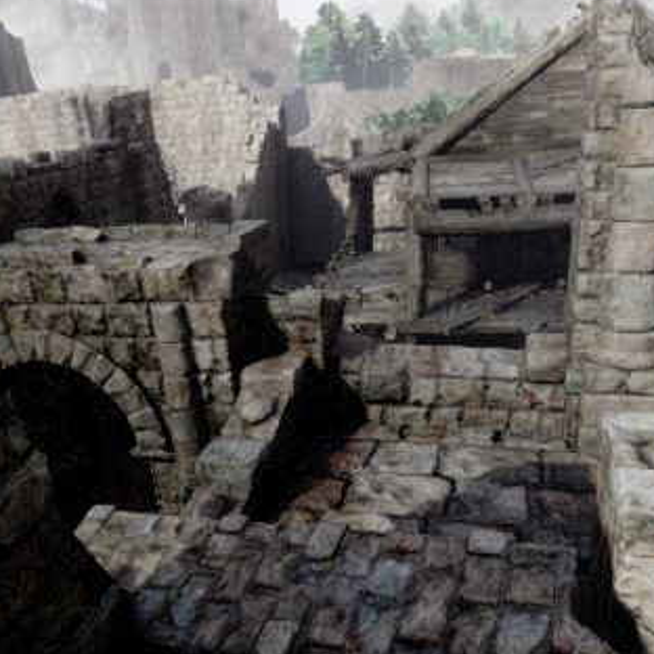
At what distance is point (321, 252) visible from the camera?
117ft

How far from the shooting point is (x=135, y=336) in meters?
9.50

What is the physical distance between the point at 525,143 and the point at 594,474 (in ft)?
33.6

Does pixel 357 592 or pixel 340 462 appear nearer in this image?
pixel 357 592

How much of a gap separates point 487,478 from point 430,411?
1.72 metres

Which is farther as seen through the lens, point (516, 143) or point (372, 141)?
point (372, 141)

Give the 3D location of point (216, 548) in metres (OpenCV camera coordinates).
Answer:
(-0.96, 1.94, 5.66)

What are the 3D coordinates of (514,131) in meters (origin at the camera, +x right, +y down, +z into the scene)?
(4.40, -4.51, 16.51)

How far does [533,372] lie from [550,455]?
3.89 feet

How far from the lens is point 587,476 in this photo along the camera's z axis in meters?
8.39

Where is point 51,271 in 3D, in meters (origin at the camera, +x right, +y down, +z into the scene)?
(-3.88, -0.74, 9.50)

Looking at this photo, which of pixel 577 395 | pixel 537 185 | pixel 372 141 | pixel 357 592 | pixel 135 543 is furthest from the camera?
pixel 372 141

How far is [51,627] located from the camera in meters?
4.28

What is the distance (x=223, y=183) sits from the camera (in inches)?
1343

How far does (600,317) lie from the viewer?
8661mm

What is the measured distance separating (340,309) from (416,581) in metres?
6.32

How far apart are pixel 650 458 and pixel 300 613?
2.86m

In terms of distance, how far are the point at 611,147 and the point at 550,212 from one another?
6.45m

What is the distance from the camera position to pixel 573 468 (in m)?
8.61

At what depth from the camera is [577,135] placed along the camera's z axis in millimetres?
16306

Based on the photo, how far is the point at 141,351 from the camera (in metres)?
9.55

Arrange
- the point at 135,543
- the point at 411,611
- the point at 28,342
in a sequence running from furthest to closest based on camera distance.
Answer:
the point at 28,342 > the point at 135,543 > the point at 411,611

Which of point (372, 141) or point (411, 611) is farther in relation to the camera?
point (372, 141)
